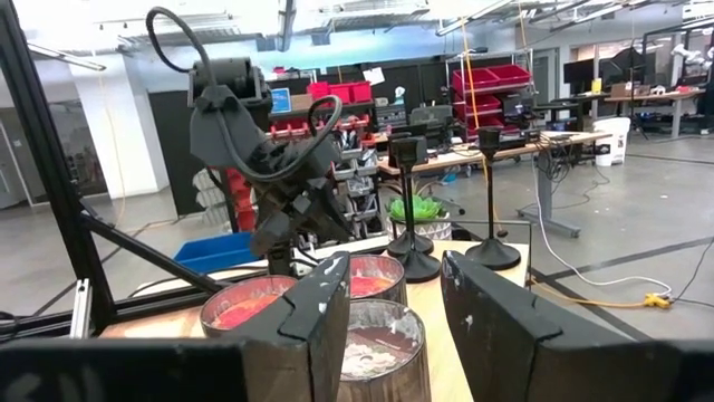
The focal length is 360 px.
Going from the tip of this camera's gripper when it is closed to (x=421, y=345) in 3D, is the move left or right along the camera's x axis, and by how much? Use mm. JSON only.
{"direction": "right", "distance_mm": 23}

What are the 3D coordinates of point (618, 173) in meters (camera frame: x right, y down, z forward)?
(3.165, -0.375, 4.337)

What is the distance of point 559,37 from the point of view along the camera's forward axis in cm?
523.7

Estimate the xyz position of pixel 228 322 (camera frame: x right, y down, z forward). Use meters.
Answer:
(-0.093, 0.084, 0.255)

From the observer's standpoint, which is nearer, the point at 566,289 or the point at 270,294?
the point at 270,294

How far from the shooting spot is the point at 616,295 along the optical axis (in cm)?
206.2

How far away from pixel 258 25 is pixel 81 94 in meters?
2.602

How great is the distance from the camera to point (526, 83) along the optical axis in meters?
5.007

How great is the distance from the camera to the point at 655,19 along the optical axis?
5.179m

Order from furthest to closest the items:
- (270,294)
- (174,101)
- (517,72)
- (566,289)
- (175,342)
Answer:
(517,72)
(174,101)
(566,289)
(270,294)
(175,342)

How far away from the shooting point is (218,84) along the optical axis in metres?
0.402

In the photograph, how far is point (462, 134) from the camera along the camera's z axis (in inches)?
138.45

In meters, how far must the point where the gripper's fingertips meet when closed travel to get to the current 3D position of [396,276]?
0.184

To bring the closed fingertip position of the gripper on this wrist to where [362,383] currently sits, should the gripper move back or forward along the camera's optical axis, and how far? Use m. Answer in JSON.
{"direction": "forward", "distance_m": 0.068}

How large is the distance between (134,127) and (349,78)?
3147 mm

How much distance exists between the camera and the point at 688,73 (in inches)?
200.81

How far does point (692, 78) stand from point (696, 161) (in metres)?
1.607

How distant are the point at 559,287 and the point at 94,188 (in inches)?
230.57

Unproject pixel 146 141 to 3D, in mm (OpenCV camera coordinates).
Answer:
(-3074, -915, 5170)

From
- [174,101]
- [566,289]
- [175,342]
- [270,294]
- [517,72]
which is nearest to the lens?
[175,342]

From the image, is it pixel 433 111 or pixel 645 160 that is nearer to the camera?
pixel 433 111

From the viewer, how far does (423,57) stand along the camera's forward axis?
5.325 m

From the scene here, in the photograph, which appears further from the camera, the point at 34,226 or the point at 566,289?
the point at 34,226

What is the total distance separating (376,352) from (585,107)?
5.534 metres

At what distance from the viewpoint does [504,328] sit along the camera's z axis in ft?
0.221

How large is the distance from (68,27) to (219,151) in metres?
5.648

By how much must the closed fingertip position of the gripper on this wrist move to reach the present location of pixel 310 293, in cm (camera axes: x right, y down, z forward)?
(-2.1, 0.0, -3.4)
